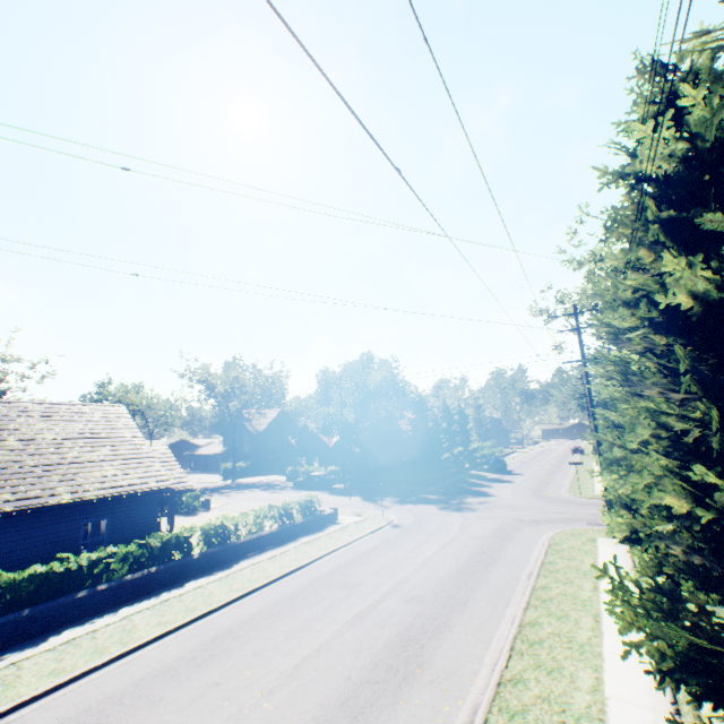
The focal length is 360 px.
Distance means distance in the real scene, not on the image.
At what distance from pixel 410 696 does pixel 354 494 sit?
26817mm

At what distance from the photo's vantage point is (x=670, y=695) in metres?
7.20

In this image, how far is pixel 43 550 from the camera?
44.2 feet

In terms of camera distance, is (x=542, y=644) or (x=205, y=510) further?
(x=205, y=510)

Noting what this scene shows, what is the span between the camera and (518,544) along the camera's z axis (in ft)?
56.5

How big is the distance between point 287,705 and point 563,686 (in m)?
5.79

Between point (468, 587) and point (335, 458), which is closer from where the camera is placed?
point (468, 587)

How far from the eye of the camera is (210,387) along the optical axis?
54750 millimetres

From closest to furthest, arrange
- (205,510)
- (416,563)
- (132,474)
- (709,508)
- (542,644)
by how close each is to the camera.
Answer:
1. (709,508)
2. (542,644)
3. (416,563)
4. (132,474)
5. (205,510)

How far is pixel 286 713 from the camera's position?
734 centimetres

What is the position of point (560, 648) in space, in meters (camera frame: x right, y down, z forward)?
(4.85, 7.01, 8.85)

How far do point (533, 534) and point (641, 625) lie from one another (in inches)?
594

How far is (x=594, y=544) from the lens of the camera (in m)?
16.3

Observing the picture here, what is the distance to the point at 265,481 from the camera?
48.5 m

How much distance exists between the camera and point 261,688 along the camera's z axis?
810cm

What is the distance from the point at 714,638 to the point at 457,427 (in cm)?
4832

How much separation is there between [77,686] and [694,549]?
13084 mm

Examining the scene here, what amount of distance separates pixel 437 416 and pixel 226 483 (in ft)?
94.9

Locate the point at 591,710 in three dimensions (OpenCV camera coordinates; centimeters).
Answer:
(436, 664, 689)

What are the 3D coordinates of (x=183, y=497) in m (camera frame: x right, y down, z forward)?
(-15.26, 11.58, 31.00)

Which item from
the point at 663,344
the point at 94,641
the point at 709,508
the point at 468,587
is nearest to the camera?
the point at 709,508

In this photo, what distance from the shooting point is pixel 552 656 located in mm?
8562
